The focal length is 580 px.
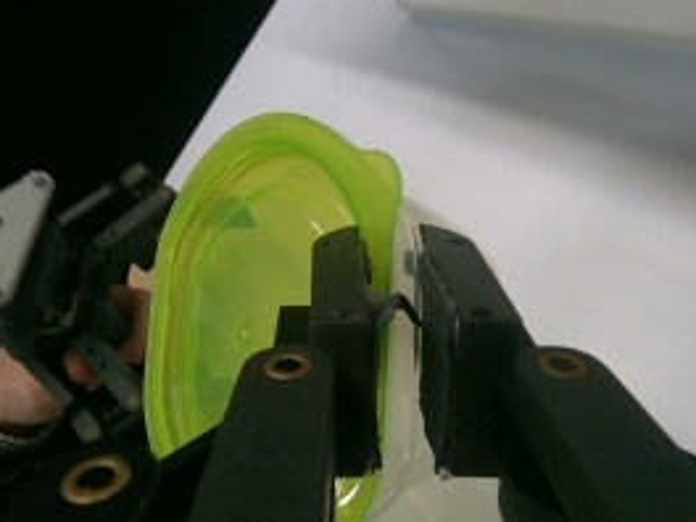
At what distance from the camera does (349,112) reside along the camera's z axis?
0.343 meters

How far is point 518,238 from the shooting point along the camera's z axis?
0.748 feet

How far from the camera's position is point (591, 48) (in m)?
0.236

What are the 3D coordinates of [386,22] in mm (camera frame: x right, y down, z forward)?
(24, -149, 352)

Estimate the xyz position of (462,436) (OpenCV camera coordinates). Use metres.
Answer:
(0.016, 0.025, 0.083)

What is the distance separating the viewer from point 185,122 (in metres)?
1.212

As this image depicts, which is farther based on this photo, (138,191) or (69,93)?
(69,93)

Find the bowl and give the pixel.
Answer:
[235,270]

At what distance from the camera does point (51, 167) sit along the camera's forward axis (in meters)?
1.123

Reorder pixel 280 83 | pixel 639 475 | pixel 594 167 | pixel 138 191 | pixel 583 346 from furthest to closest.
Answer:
pixel 280 83 → pixel 138 191 → pixel 594 167 → pixel 583 346 → pixel 639 475

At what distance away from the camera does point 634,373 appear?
18.1 centimetres

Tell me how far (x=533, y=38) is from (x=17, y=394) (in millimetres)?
316

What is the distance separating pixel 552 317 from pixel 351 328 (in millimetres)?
145

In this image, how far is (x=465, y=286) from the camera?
0.293 feet

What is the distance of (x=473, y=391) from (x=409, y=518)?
0.156m

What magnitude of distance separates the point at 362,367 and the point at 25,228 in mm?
223

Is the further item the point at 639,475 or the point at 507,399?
the point at 507,399

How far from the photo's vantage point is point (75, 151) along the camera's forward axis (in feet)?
3.712
